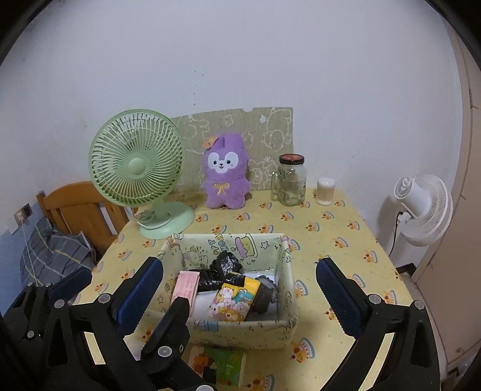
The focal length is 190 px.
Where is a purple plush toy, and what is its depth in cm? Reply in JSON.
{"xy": [224, 163], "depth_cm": 51.1}
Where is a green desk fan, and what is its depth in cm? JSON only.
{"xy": [136, 164], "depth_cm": 30.9}
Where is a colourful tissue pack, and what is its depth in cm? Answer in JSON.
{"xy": [233, 302], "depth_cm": 21.9}
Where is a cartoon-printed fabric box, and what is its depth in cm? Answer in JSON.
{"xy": [259, 251], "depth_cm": 29.3}
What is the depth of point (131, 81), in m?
0.45
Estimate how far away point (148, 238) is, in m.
0.45
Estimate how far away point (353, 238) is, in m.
0.38
